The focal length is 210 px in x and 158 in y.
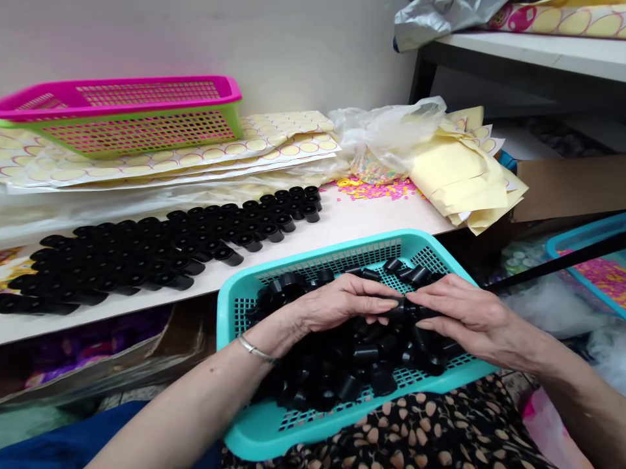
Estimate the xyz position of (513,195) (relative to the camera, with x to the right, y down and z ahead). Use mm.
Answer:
(355, -93, 303)

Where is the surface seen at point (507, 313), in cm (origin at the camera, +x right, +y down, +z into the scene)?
(15.7, 8.7, 14.1)

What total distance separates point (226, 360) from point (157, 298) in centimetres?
23.1

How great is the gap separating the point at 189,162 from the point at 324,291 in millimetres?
424

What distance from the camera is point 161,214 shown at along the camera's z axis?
1.578 ft

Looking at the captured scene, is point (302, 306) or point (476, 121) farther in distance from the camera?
point (476, 121)

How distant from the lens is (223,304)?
32.8 cm

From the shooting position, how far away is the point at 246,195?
1.550 feet

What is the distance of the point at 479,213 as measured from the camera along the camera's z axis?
1.072 feet

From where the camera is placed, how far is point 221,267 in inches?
16.10

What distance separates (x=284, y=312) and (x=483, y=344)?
18.7 cm

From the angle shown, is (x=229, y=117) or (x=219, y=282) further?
(x=229, y=117)

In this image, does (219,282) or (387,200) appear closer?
(219,282)

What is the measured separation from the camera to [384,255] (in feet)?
1.245

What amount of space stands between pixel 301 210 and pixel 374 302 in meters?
0.267

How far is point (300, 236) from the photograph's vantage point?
1.377ft

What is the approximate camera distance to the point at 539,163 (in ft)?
1.071

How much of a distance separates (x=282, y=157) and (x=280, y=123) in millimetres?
147

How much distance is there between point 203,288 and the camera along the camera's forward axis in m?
0.390

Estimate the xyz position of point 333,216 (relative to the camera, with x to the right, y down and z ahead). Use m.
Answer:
(0.044, -0.050, 0.438)

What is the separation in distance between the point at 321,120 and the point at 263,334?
22.87 inches
